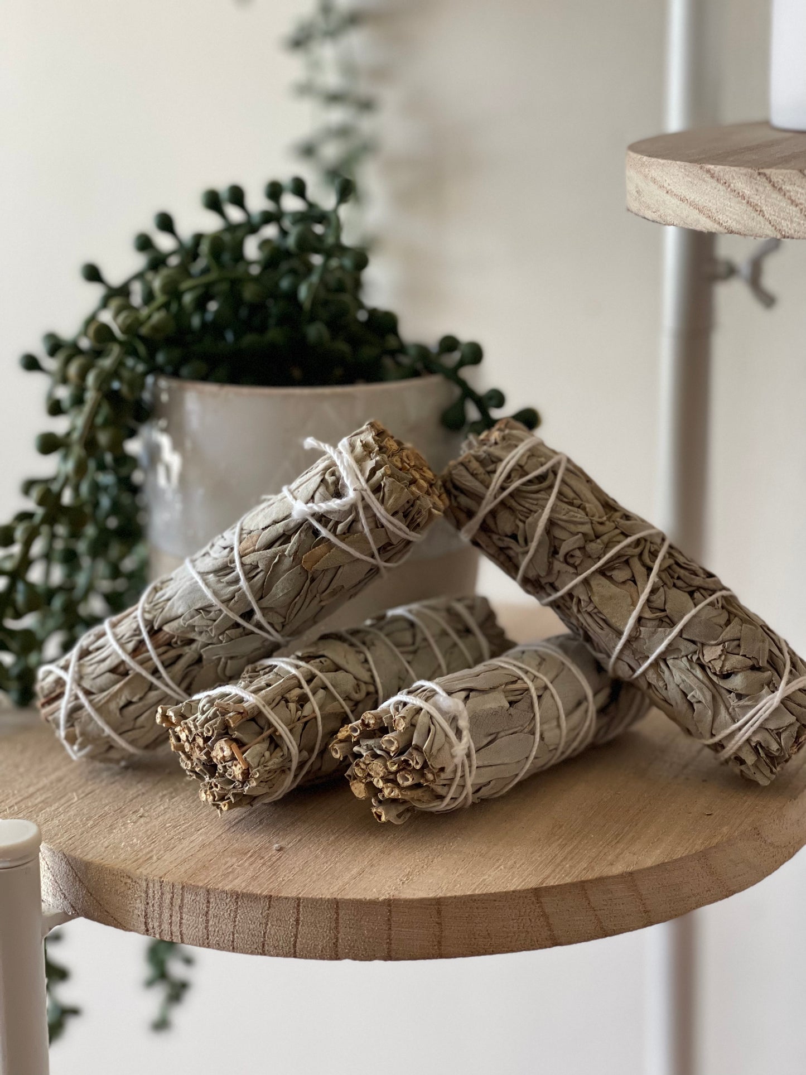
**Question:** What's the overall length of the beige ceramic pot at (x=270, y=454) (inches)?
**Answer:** 4.3

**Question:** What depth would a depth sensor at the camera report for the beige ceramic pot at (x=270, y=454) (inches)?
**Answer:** 22.1

